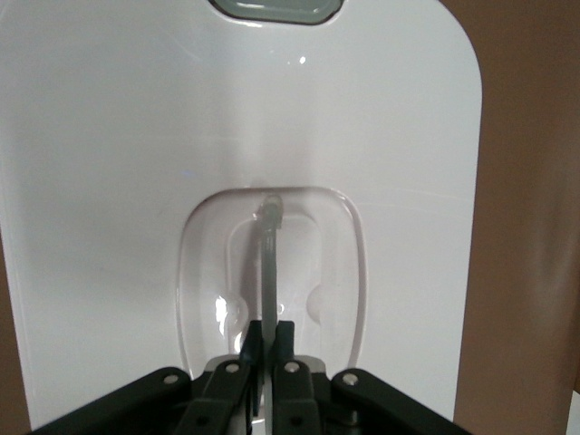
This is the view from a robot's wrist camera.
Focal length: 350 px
Operator: hey which is further back, the lid @ x=109, y=181 or the point at x=553, y=199
Robot: the point at x=553, y=199
Operator: hey which is further back, the point at x=282, y=155 or the point at x=507, y=383
Robot: the point at x=507, y=383
Operator: hey which is further back, the point at x=174, y=120 or the point at x=442, y=207
Robot: the point at x=442, y=207
Operator: hey which is further back, the point at x=275, y=422 or the point at x=163, y=144
Robot: the point at x=163, y=144
Operator: Find the real distance, not the image one, between the point at x=442, y=207 and the lid @ x=109, y=181.
Robot: 20.2cm
Operator: how far is it the point at x=163, y=144 to the point at x=275, y=422
Robot: 15.6cm
